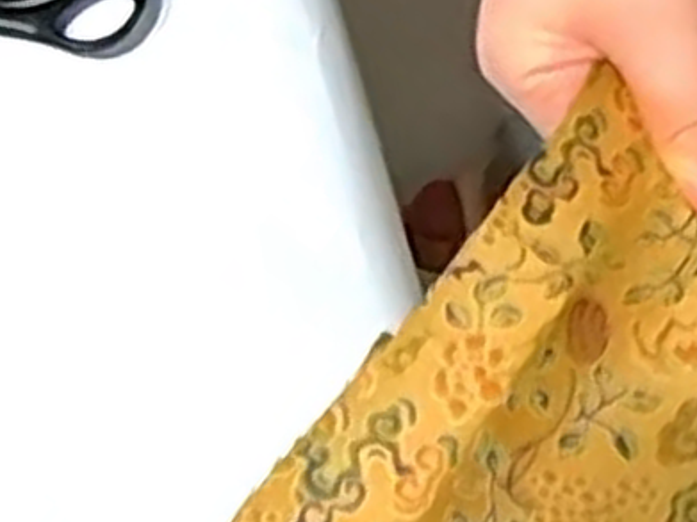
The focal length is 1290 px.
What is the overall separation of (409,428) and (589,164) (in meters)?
0.086

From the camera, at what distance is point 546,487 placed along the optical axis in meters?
0.309

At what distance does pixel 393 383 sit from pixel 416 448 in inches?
0.63

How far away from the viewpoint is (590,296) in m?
0.319

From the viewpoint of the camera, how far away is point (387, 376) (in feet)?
1.000

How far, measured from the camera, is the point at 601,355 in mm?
317

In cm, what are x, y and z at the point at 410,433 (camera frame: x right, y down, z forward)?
(1.5, 4.0, 30.1)

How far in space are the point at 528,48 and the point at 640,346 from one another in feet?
0.275

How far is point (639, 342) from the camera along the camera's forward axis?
12.64 inches

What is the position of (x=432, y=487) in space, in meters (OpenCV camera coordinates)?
(0.019, 0.052, 0.296)

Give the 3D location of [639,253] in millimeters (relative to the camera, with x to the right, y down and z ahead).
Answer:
(74, -2, 328)

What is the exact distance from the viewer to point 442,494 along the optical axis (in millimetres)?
297

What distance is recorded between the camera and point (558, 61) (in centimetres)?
34.0

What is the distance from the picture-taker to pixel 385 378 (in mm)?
305

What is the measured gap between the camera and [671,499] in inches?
12.04
